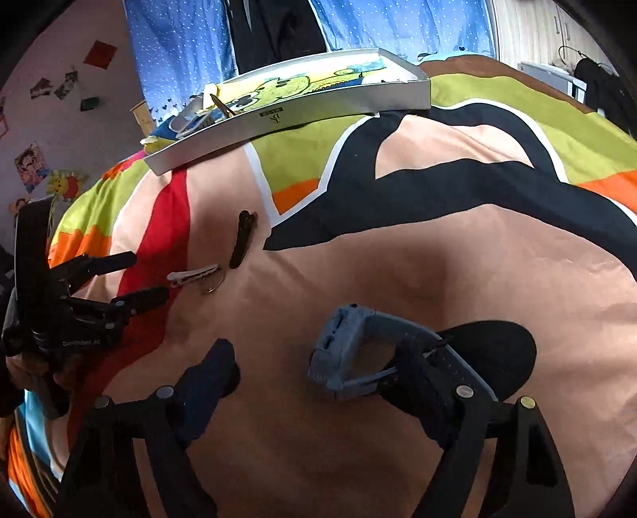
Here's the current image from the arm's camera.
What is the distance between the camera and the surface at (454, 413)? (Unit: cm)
6.2

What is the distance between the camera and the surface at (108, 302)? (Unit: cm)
21.8

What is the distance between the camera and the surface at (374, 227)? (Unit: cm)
17.4

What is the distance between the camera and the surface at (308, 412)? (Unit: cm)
11.5

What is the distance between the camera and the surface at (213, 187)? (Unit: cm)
25.3

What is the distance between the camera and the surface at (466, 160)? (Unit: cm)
16.3

